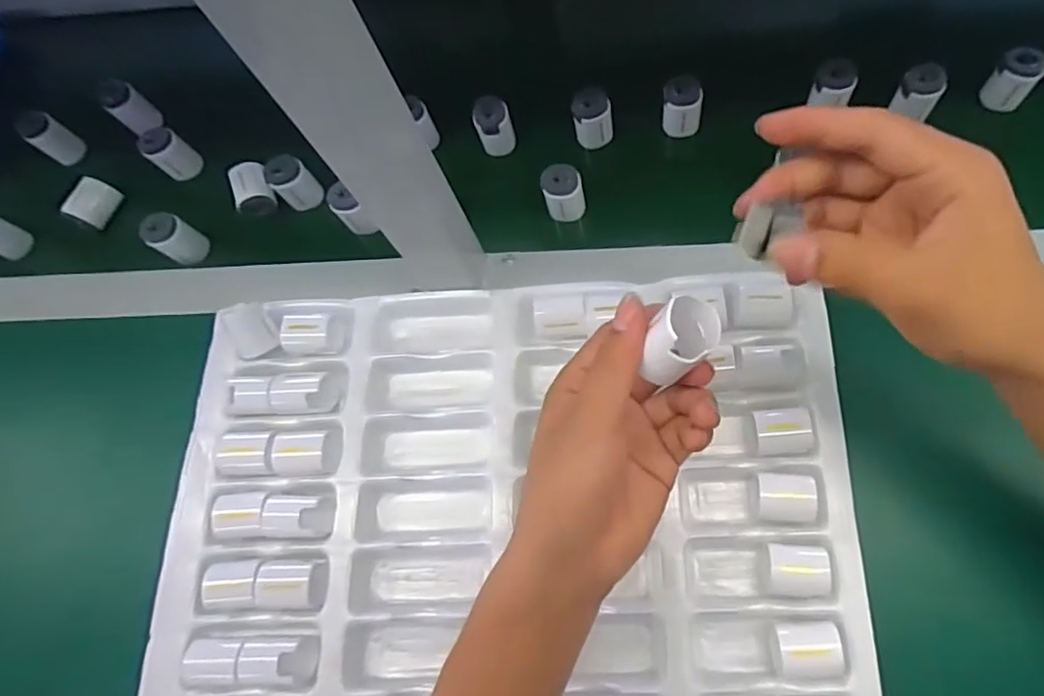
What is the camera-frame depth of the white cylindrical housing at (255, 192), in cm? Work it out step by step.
Edges: (246, 161), (259, 216)
Actual size across the line of sight ≈ 4.8 cm
Size in pixels = √((259 − 246)² + (216 − 161)²) = 57 px
Focal length ≈ 600 px
Depth = focal length × actual size / size in pixels = 600 × 4.8 / 57 = 50.5 cm
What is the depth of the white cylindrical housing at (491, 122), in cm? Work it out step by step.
Edges: (485, 95), (502, 156)
Actual size across the line of sight ≈ 5.3 cm
Size in pixels = √((502 − 485)² + (156 − 95)²) = 63 px
Depth = focal length × actual size / size in pixels = 600 × 5.3 / 63 = 50.5 cm
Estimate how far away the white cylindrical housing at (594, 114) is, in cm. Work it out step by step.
Edges: (586, 87), (598, 149)
Actual size across the line of sight ≈ 5.3 cm
Size in pixels = √((598 − 586)² + (149 − 87)²) = 63 px
Depth = focal length × actual size / size in pixels = 600 × 5.3 / 63 = 50.5 cm
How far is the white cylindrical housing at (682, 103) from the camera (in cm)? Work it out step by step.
Edges: (684, 74), (682, 139)
Actual size across the line of sight ≈ 5.3 cm
Size in pixels = √((684 − 682)² + (139 − 74)²) = 65 px
Depth = focal length × actual size / size in pixels = 600 × 5.3 / 65 = 48.9 cm
